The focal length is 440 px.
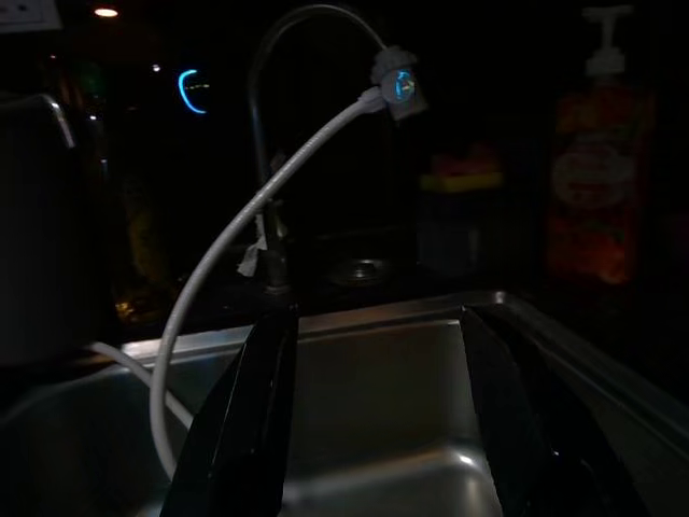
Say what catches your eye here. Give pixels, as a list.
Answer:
- faucet (315, 10)

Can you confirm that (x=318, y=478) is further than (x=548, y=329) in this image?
Yes

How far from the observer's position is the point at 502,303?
0.477 metres

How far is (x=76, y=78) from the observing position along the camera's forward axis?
0.432 metres

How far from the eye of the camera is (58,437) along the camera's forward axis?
15.61 inches

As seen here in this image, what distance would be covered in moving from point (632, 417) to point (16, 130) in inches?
20.58

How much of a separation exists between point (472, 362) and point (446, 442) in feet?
1.524

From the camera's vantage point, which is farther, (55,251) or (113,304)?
(113,304)

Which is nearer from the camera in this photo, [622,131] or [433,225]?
[622,131]

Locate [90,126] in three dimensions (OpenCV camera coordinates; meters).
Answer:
(-0.248, -0.116, 0.424)

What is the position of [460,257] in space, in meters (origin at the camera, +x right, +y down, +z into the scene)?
(0.133, 0.013, 0.511)

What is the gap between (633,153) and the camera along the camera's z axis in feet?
1.384

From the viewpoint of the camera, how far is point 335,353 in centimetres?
45.6

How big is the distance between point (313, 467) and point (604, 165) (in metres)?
0.441

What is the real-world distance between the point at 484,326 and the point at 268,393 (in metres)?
0.048

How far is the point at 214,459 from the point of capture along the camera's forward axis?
2.50 inches

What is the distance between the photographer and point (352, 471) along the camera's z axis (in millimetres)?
491

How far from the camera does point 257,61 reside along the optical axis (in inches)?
17.20
